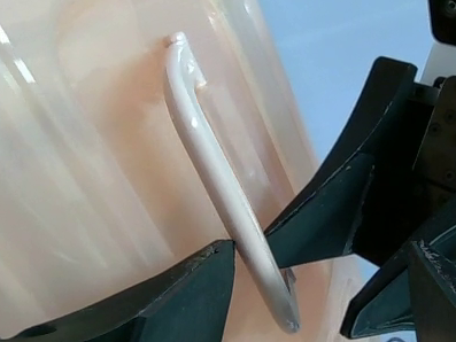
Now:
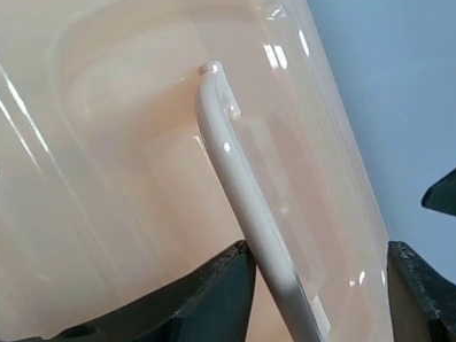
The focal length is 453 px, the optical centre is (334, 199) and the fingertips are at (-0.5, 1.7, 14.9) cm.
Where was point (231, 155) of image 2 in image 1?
[198, 130]
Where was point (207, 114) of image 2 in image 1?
[173, 88]
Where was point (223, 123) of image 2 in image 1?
[189, 98]
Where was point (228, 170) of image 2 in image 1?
[196, 146]
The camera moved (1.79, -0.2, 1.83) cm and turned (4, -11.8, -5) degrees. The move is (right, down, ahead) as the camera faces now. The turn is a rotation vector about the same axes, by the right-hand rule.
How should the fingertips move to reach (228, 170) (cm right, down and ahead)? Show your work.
In image 1: (196, 146)
Lens distortion: small
Without the rotation = (196, 146) rotated by (-4, 11.8, 5) degrees = (297, 172)
Parallax in x = 297 - 228 = 69 px
Pixels from centre = 297 - 334 = -37 px
Depth = (focal length * move right - pixels from centre * move ahead) / parallax = (453 * 1.79 - (-37) * 1.83) / 69 = (810.87 - (-67.71)) / 69 = 878.58 / 69 = 12.7 cm
Right of the camera = (x - centre x) * depth / focal length = (228 - 334) * 12.7 / 453 = -3.0 cm
Down from the camera = (y - centre y) * depth / focal length = (170 - 199) * 12.7 / 453 = -0.8 cm
Offset = (right, down, depth) - fingertips = (-3.0, -0.8, 12.7) - (-0.5, 1.7, 14.9) = (-2.5, -2.5, -2.2) cm
Between the fingers? no
